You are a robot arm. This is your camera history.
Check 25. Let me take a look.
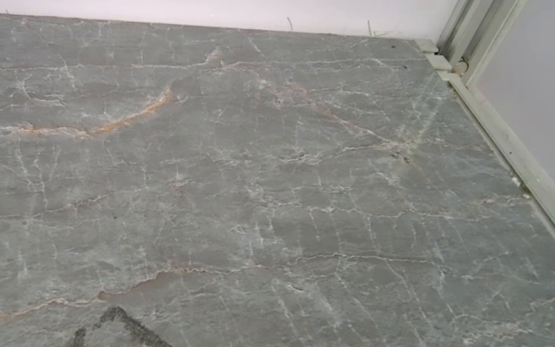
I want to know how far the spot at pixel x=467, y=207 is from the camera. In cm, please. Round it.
29 cm
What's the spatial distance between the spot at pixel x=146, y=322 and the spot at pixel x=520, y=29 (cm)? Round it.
38 cm
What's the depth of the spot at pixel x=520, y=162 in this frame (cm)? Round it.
34 cm
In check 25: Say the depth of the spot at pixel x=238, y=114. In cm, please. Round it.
31 cm
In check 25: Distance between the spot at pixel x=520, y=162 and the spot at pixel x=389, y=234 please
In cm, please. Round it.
13 cm
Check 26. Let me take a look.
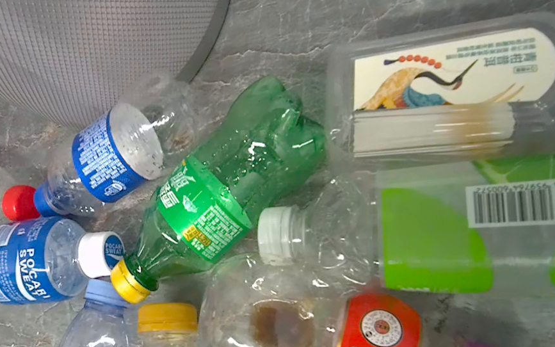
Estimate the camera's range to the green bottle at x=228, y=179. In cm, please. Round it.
25 cm
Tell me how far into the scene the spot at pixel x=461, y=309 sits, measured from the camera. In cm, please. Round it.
26 cm
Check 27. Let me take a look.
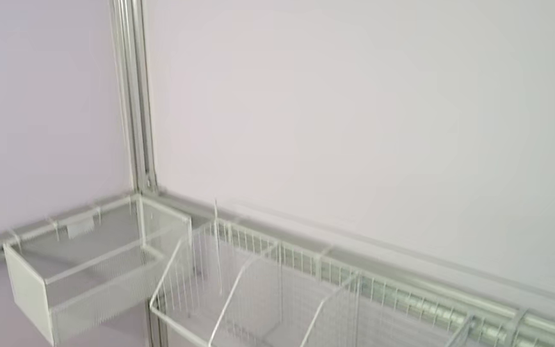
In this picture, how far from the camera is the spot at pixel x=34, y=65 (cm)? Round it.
61 cm
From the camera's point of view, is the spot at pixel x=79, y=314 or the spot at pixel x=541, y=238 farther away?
the spot at pixel x=79, y=314
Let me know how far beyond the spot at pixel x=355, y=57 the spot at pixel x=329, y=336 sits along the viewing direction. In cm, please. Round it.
10 cm
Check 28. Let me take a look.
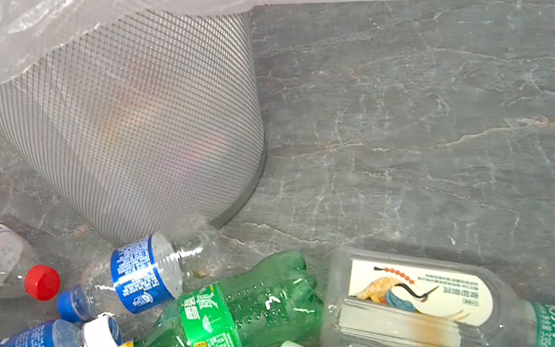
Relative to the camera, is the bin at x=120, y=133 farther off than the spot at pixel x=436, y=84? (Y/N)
N
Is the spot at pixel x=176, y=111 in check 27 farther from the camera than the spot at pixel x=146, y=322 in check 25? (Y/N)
Y
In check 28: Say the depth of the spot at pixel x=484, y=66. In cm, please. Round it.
48 cm
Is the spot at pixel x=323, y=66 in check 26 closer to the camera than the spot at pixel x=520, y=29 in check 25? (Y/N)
Y
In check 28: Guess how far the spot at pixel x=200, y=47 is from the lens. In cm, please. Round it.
29 cm
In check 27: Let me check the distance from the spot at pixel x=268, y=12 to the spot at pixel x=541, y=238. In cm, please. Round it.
36 cm
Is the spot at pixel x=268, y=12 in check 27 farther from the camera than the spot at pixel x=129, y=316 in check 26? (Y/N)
Y
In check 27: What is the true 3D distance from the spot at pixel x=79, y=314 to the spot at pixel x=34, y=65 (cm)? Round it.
36 cm
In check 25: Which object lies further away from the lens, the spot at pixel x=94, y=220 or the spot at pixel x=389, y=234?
the spot at pixel x=389, y=234
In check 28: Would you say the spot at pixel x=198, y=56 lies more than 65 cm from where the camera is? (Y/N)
N
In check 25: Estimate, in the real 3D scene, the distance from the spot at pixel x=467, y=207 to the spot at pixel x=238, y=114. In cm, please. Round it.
15 cm
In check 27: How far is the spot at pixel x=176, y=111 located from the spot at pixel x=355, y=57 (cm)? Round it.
31 cm
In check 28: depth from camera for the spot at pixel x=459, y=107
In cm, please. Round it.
46 cm
